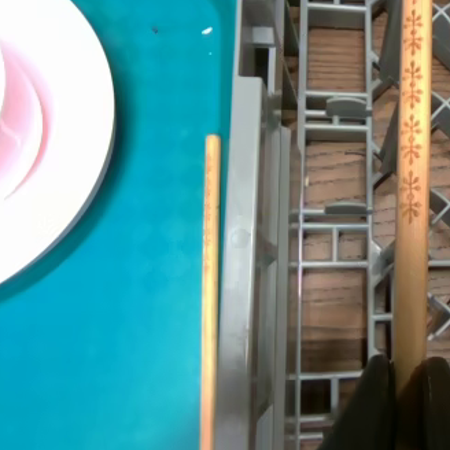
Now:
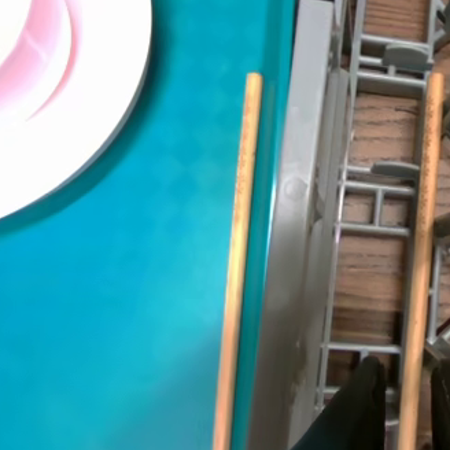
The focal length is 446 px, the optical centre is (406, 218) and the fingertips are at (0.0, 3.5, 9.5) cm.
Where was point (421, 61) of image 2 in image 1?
[361, 109]
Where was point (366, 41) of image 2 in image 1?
[311, 97]
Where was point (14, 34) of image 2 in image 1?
out of view
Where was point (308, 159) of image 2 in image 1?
[249, 212]
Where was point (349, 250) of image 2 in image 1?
[313, 286]
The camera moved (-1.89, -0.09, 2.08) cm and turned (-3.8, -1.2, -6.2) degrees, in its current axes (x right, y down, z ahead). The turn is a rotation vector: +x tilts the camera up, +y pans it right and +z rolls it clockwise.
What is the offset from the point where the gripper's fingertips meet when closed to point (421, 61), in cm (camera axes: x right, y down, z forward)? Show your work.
Same point in image 1: (361, 109)
Lens distortion: small
Without the rotation = (361, 109) rotated by (3.8, 1.2, 6.2) degrees = (383, 74)
Parallax in x = 383 − 421 = -38 px
Pixels from centre = 383 − 406 = -23 px
Depth = (focal length × move right − pixels from centre × move ahead) ÷ parallax = (446 × (-1.89) − (-23) × 2.08) ÷ (-38) = (-842.94 − (-47.84)) ÷ (-38) = -795.1 ÷ (-38) = 20.9 cm
Right of the camera = (x − centre x) × depth ÷ focal length = (421 − 406) × 20.9 ÷ 446 = 0.7 cm
Down from the camera = (y − centre y) × depth ÷ focal length = (61 − 218) × 20.9 ÷ 446 = -7.4 cm
Offset = (right, down, depth) − fingertips = (0.7, -7.4, 20.9) − (0.0, 3.5, 9.5) = (0.7, -10.9, 11.4) cm
Between the fingers? no
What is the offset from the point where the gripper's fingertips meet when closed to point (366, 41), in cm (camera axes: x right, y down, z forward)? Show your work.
Same point in image 1: (311, 97)
Lens distortion: small
Without the rotation = (311, 97) rotated by (3.8, 1.2, 6.2) degrees = (334, 56)
Parallax in x = 334 − 366 = -32 px
Pixels from centre = 334 − 406 = -72 px
Depth = (focal length × move right − pixels from centre × move ahead) ÷ parallax = (446 × (-1.89) − (-72) × 2.08) ÷ (-32) = (-842.94 − (-149.76)) ÷ (-32) = -693.18 ÷ (-32) = 21.7 cm
Right of the camera = (x − centre x) × depth ÷ focal length = (366 − 406) × 21.7 ÷ 446 = -1.9 cm
Down from the camera = (y − centre y) × depth ÷ focal length = (41 − 218) × 21.7 ÷ 446 = -8.6 cm
Offset = (right, down, depth) − fingertips = (-1.9, -8.6, 21.7) − (0.0, 3.5, 9.5) = (-1.9, -12.1, 12.2) cm
Between the fingers? no
